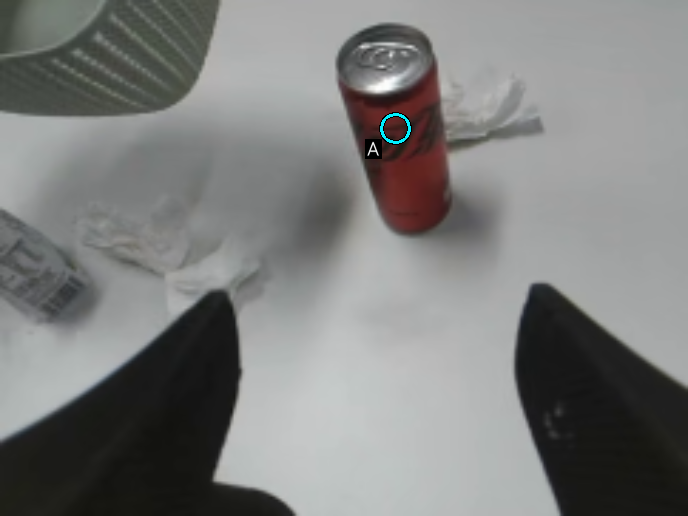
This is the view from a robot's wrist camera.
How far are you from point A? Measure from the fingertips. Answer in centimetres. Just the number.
21.2
